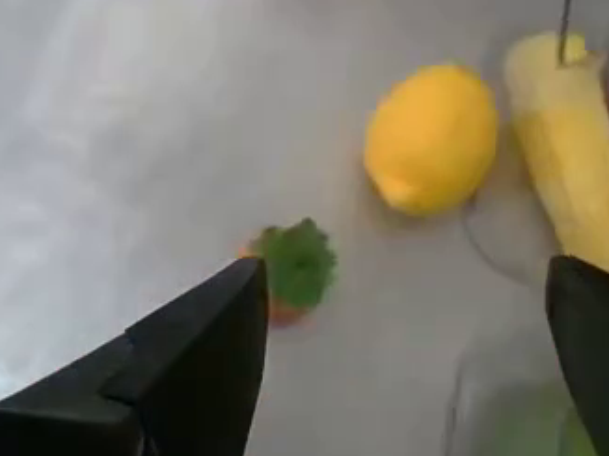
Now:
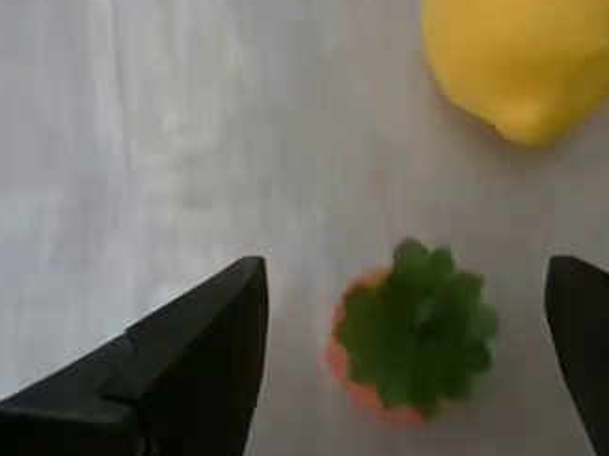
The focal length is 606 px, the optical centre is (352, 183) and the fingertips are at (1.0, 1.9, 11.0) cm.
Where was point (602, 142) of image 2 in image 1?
[436, 234]
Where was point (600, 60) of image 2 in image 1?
[450, 184]
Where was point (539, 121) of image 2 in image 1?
[404, 200]
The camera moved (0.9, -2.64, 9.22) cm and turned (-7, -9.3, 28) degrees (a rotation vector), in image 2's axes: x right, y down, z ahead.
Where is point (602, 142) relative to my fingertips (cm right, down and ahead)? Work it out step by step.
Match in image 1: (436, 234)
Lens distortion: small
With the camera's turn undone = (436, 234) rotated by (7, 9.3, -28) degrees = (533, 92)
Disparity in x = 533 - 602 = -69 px
Pixels from centre = 533 - 352 = 181 px
Depth = (focal length × move right - pixels from centre × move ahead) / disparity = (606 × 0.9 - 181 × 9.22) / (-69) = (545.4 - 1668.82) / (-69) = -1123.42 / (-69) = 16.3 cm
Right of the camera = (x - centre x) × depth / focal length = (602 - 352) × 16.3 / 606 = 6.7 cm
Down from the camera = (y - centre y) × depth / focal length = (142 - 183) × 16.3 / 606 = -1.1 cm
From the fingertips = (right, down, depth) - fingertips = (6.7, -1.1, 16.3) - (1.0, 1.9, 11.0) = (5.7, -3.0, 5.3) cm
Between the fingers? no
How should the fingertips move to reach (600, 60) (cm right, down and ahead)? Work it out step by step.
Match in image 1: (450, 184)
Lens distortion: small
With the camera's turn undone = (450, 184) rotated by (7, 9.3, -28) degrees = (522, 38)
Disparity in x = 522 - 600 = -78 px
Pixels from centre = 522 - 352 = 170 px
Depth = (focal length × move right - pixels from centre × move ahead) / disparity = (606 × 0.9 - 170 × 9.22) / (-78) = (545.4 - 1567.4) / (-78) = -1022 / (-78) = 13.1 cm
Right of the camera = (x - centre x) × depth / focal length = (600 - 352) × 13.1 / 606 = 5.4 cm
Down from the camera = (y - centre y) × depth / focal length = (60 - 183) × 13.1 / 606 = -2.7 cm
From the fingertips = (right, down, depth) - fingertips = (5.4, -2.7, 13.1) - (1.0, 1.9, 11.0) = (4.4, -4.6, 2.1) cm
Between the fingers? no
